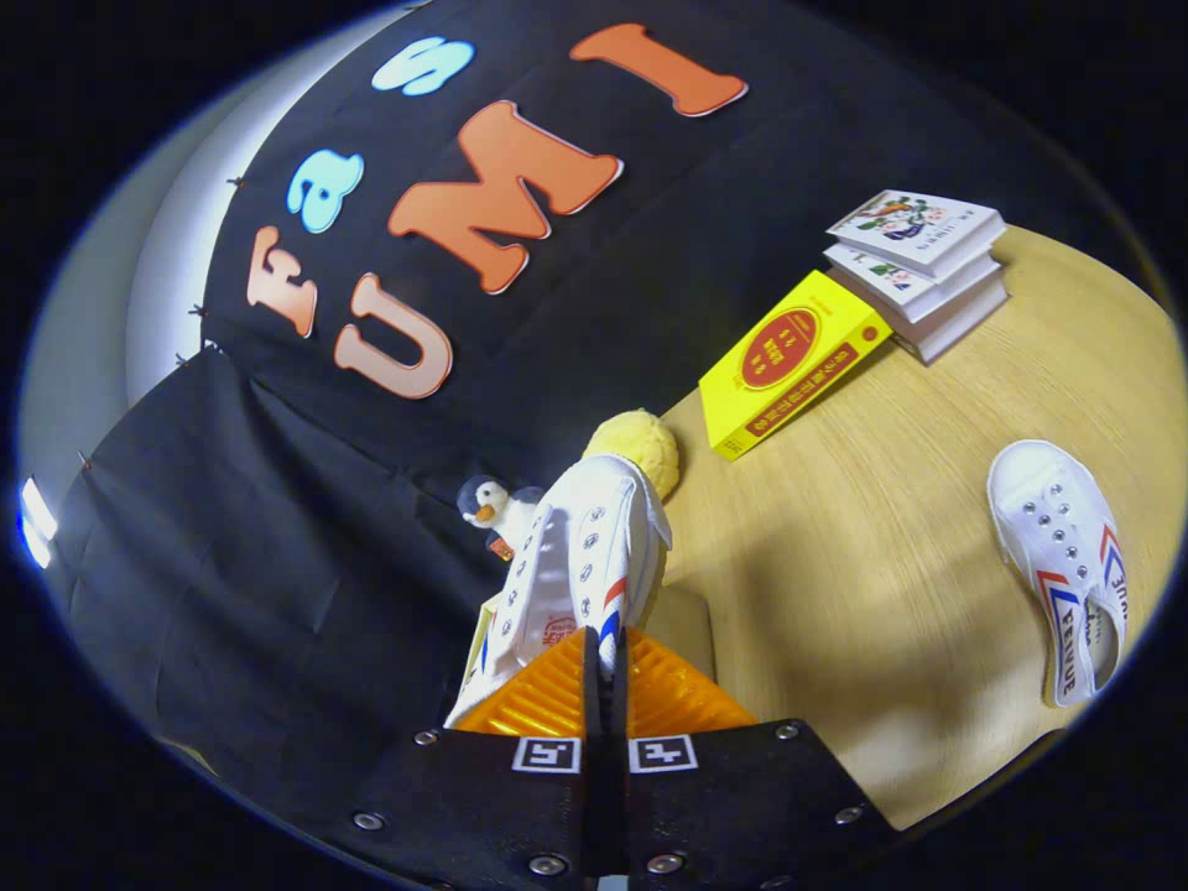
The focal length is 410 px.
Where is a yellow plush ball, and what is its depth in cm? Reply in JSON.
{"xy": [640, 448], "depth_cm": 52.2}
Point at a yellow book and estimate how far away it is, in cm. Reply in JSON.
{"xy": [788, 363], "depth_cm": 42.6}
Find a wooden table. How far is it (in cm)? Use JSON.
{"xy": [861, 557], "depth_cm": 28.1}
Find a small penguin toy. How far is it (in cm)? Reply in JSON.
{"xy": [494, 505], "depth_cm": 70.1}
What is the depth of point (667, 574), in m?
0.466
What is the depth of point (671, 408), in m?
0.755
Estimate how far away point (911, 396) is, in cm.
32.6
